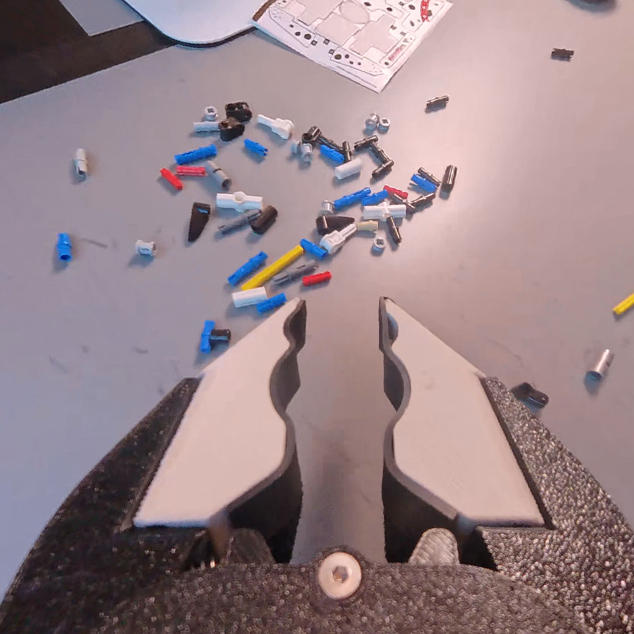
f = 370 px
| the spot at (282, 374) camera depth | 4 in |
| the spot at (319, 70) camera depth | 11 in |
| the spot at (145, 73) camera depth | 10 in |
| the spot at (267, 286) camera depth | 8 in |
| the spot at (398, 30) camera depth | 11 in |
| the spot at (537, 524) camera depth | 2 in |
